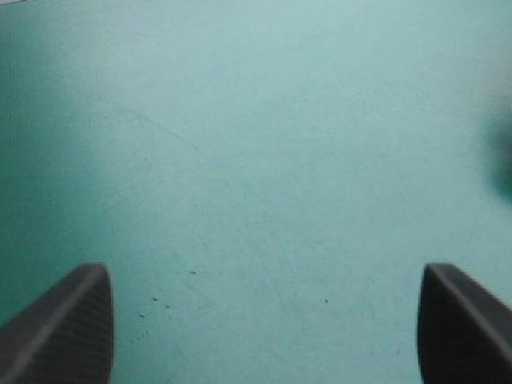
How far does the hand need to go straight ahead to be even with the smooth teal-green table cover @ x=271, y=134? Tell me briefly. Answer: Estimated 14.4 inches.
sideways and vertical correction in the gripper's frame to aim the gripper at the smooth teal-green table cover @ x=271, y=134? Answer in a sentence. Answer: It's 0.3 inches right and 3.7 inches down.
